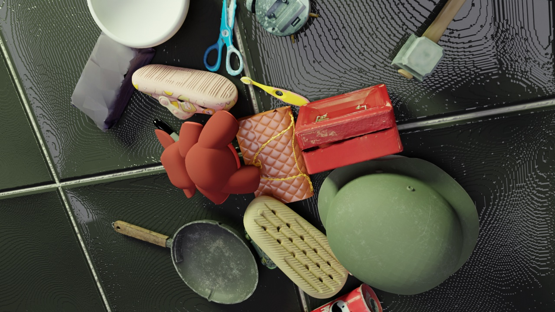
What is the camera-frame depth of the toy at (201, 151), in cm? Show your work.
Edges: (189, 121), (219, 204)
True size parallel to the image plane ~ 16.0 cm
Size in pixels = sqrt((219 - 189)**2 + (204 - 121)**2) = 88 px
Focal length ~ 400 px
Distance = focal length * true size / size in pixels = 400 * 16.0 / 88 = 72.7 cm
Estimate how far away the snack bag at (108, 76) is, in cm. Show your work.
Edges: (148, 48), (103, 131)
True size parallel to the image plane ~ 18.1 cm
Size in pixels = sqrt((148 - 103)**2 + (131 - 48)**2) = 94 px
Distance = focal length * true size / size in pixels = 400 * 18.1 / 94 = 77.0 cm
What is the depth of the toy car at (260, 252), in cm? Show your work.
Edges: (244, 231), (276, 268)
True size parallel to the image plane ~ 9.8 cm
Size in pixels = sqrt((276 - 244)**2 + (268 - 231)**2) = 49 px
Distance = focal length * true size / size in pixels = 400 * 9.8 / 49 = 80.0 cm
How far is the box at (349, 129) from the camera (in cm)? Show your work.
Edges: (297, 141), (394, 116)
True size parallel to the image plane ~ 16.7 cm
Size in pixels = sqrt((394 - 297)**2 + (141 - 116)**2) = 100 px
Distance = focal length * true size / size in pixels = 400 * 16.7 / 100 = 66.8 cm
